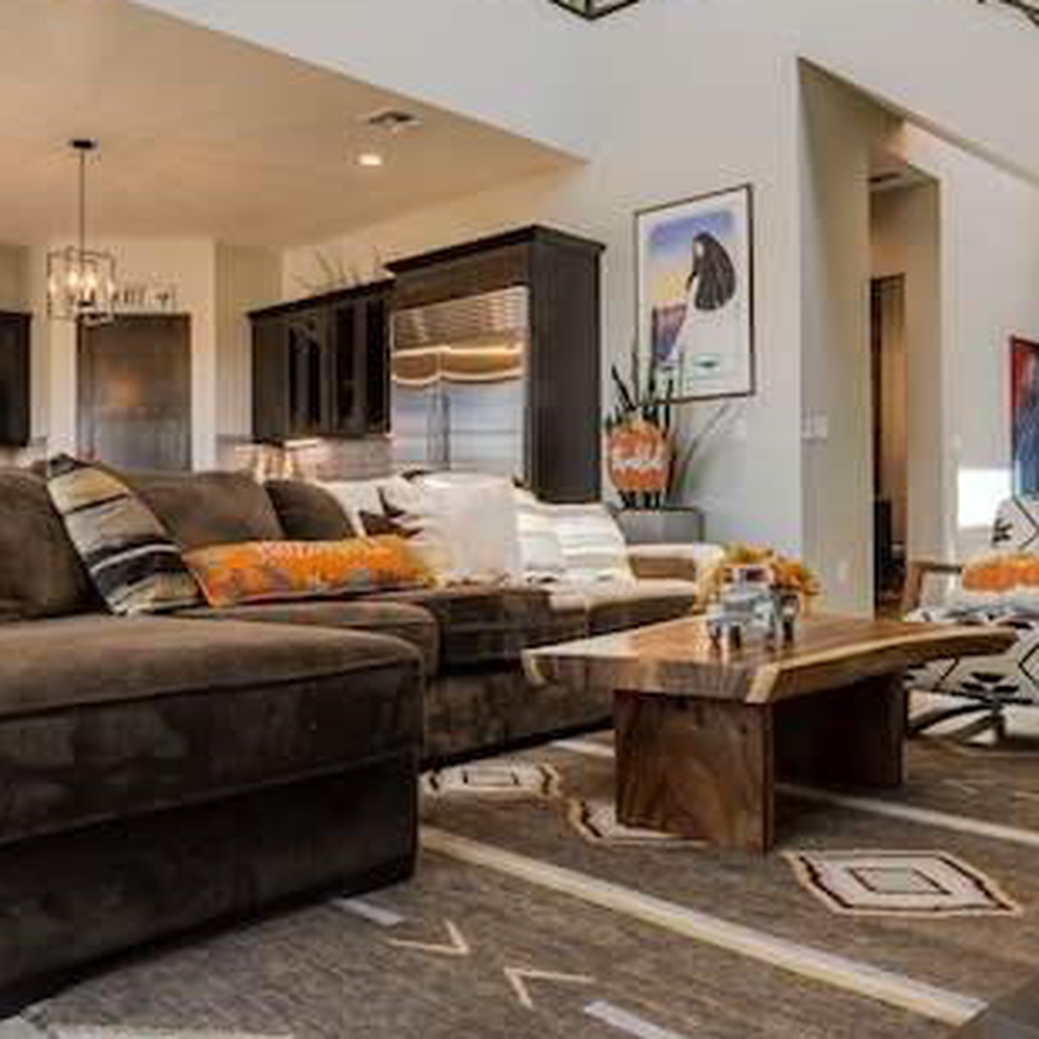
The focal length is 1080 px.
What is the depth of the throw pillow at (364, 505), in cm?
402.3
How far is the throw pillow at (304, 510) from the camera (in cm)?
380.5
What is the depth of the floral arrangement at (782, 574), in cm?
288.5
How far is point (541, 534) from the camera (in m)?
4.381
